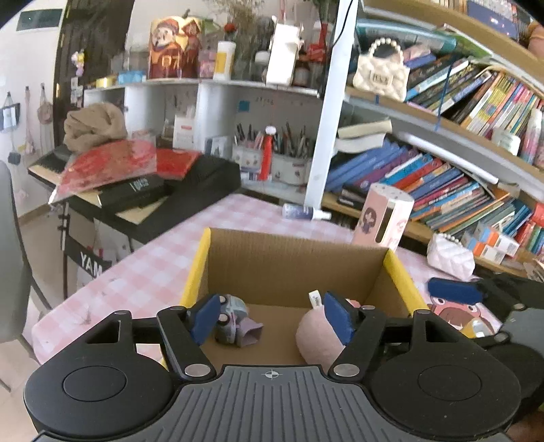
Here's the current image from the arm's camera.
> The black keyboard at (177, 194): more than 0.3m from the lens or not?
yes
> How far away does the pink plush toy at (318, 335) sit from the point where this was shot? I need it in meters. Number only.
0.25
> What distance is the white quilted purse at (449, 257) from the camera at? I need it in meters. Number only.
0.46
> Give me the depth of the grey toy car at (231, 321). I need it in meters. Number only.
0.27
